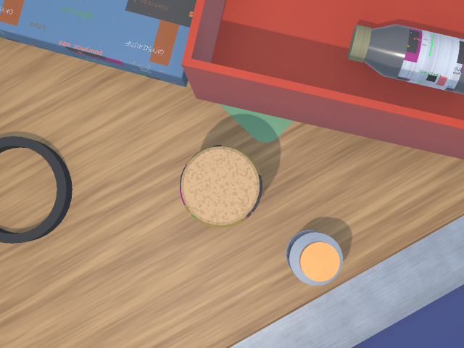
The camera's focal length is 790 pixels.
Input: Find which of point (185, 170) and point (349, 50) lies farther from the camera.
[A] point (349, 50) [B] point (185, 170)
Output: [A] point (349, 50)
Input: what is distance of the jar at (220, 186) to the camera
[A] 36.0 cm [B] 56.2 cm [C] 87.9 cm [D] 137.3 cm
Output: [B] 56.2 cm
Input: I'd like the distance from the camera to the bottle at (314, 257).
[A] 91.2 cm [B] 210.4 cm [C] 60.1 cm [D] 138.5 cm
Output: [C] 60.1 cm
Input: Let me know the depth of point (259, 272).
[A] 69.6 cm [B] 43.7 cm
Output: [A] 69.6 cm
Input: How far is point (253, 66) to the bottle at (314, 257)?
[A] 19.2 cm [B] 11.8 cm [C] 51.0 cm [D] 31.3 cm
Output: [A] 19.2 cm
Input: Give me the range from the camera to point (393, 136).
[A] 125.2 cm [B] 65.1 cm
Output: [B] 65.1 cm
